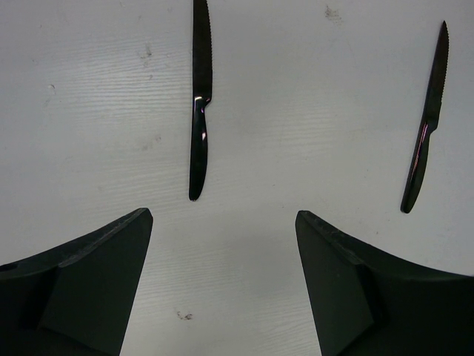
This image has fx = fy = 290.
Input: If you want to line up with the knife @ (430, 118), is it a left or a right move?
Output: Right
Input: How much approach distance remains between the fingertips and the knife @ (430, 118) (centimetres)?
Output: 18.2 cm
